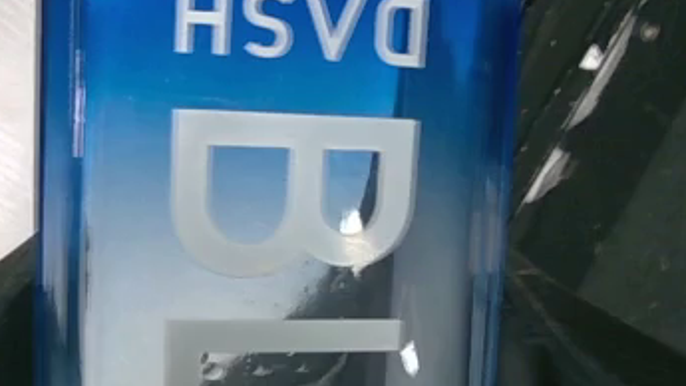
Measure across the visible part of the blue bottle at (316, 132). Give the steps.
Real size ≈ 5.9 cm
Edge pixels: (40, 130), (509, 135)
Apparent size = √((509 − 40)² + (135 − 130)²) = 469 px
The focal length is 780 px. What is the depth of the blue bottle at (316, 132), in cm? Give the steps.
Depth = focal length × real size ÷ apparent size = 780 × 5.9 ÷ 469 = 9.8 cm
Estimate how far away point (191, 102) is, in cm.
9.2
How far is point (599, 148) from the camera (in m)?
0.48
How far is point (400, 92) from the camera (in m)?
0.10
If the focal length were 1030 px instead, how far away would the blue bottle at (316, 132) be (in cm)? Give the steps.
Depth = focal length × real size ÷ apparent size = 1030 × 5.9 ÷ 469 = 13.0 cm
